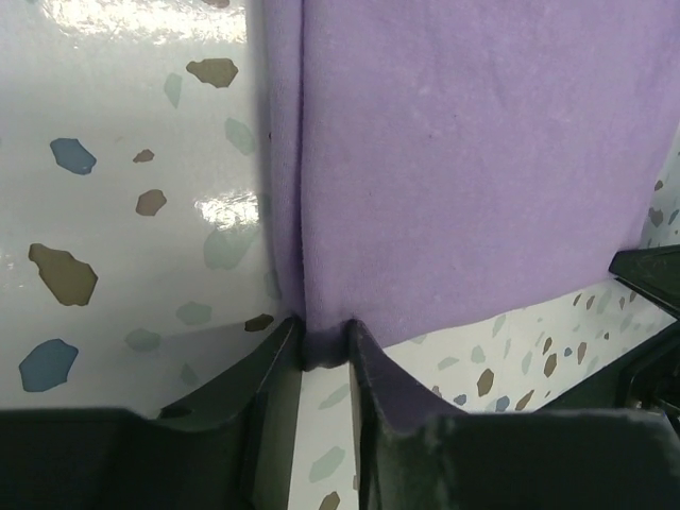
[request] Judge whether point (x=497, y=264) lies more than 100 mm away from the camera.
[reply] Yep.
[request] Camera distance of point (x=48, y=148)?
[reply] 9.7 cm.
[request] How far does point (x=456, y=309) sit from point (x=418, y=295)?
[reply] 2.7 cm.
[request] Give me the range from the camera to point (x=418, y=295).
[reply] 16.9 cm.
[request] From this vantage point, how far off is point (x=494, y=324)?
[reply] 22.6 cm.
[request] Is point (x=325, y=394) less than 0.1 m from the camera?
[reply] Nope.
